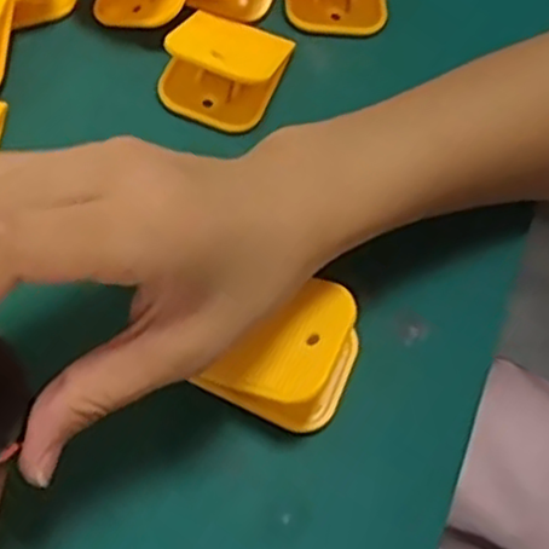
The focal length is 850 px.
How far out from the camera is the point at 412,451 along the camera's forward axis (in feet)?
1.030

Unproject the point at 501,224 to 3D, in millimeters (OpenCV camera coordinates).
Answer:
(89, -22, 351)

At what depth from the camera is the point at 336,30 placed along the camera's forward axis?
1.267 feet

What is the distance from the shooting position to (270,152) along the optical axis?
27.3 cm

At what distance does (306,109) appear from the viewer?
364 mm

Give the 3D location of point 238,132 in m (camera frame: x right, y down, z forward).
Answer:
(-0.015, -0.060, 0.352)

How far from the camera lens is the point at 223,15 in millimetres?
377

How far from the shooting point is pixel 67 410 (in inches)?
9.37

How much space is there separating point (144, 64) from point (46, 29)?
0.170 feet

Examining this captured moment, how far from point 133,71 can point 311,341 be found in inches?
6.02

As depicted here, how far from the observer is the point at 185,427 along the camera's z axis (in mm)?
298

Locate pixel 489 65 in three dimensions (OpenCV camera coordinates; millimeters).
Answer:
(84, -82, 334)

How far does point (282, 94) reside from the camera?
365mm

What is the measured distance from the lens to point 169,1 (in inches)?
14.06
